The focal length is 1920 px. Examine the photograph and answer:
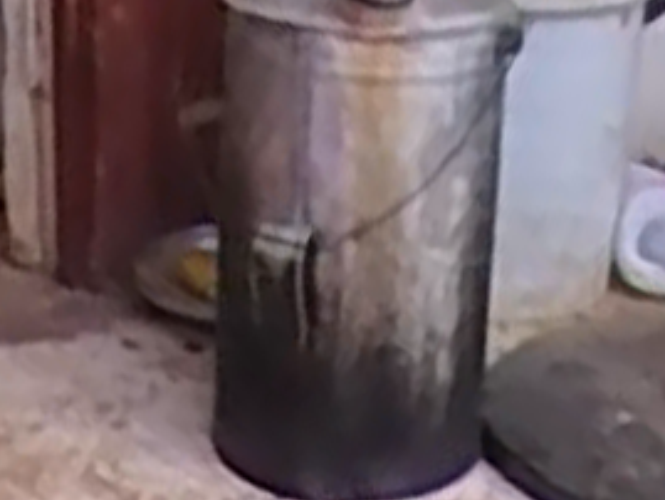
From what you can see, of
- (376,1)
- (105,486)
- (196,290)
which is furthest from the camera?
(196,290)

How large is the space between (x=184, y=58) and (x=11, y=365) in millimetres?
299

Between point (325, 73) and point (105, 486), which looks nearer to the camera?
point (325, 73)

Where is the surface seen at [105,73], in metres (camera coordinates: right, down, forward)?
(-0.188, -0.146, 1.591)

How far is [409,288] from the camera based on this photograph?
1.336m

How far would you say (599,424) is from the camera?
1435 millimetres

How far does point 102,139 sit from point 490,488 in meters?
0.456

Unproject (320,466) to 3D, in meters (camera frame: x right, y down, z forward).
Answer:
(-0.009, 0.154, 1.378)

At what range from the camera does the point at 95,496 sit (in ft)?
4.560

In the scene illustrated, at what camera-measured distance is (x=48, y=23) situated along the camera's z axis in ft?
5.272

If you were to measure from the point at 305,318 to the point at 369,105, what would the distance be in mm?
172

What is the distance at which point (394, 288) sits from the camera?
133.1cm

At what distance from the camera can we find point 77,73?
5.255 feet

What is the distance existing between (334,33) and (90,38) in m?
0.407

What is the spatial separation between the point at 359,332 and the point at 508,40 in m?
0.230

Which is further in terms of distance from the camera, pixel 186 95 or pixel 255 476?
pixel 186 95

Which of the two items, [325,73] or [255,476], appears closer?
[325,73]

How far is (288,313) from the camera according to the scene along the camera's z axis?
1.348m

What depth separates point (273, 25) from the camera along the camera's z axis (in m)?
1.262

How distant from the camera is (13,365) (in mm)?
1552

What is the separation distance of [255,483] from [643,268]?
484 millimetres

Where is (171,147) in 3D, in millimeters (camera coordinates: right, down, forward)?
(-137, -88, 1644)

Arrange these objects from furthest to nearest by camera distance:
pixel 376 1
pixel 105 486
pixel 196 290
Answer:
pixel 196 290
pixel 105 486
pixel 376 1
